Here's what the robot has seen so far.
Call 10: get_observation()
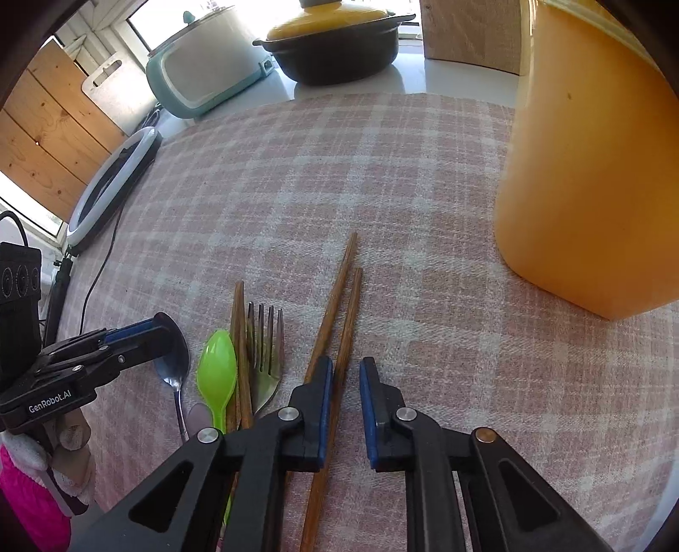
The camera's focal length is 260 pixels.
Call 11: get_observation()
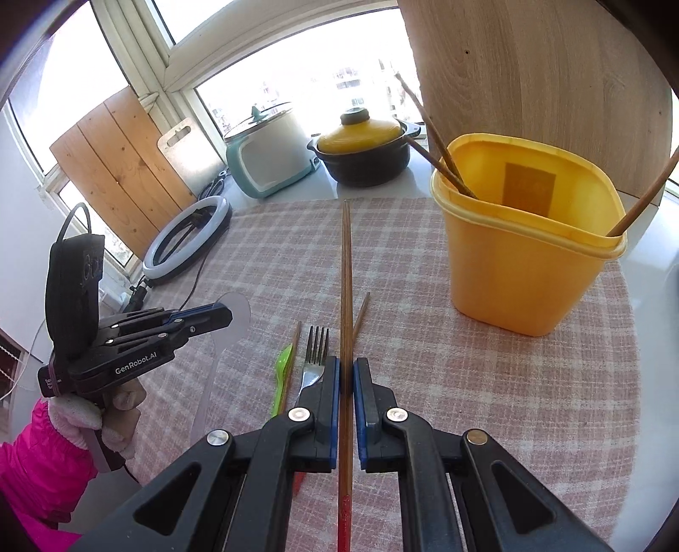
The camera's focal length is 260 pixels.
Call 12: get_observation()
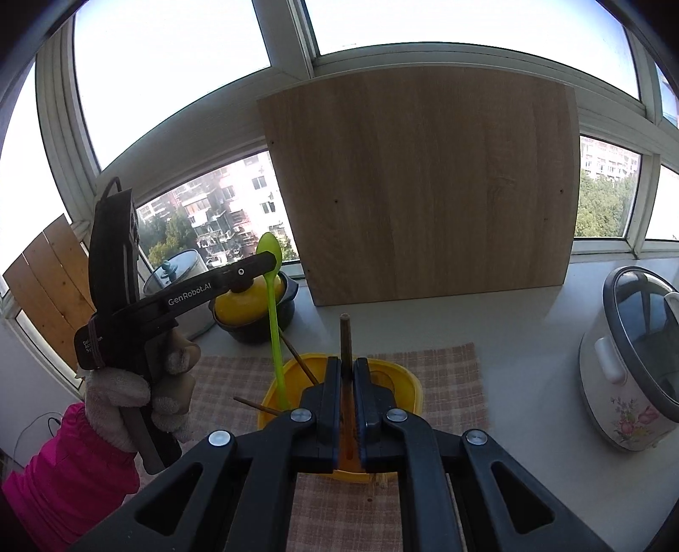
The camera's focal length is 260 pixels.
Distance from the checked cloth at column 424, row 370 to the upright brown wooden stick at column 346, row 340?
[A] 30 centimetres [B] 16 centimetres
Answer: A
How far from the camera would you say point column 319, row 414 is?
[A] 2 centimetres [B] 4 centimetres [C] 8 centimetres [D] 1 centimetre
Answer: C
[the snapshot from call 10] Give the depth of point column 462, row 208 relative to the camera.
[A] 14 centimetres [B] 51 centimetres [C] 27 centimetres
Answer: A
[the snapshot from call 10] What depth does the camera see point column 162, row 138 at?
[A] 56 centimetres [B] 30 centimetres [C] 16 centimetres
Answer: B
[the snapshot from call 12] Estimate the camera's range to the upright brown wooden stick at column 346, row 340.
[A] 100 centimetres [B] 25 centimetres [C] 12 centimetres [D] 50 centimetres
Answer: C
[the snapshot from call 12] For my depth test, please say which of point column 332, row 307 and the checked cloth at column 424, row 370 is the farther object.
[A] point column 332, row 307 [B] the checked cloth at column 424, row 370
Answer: A
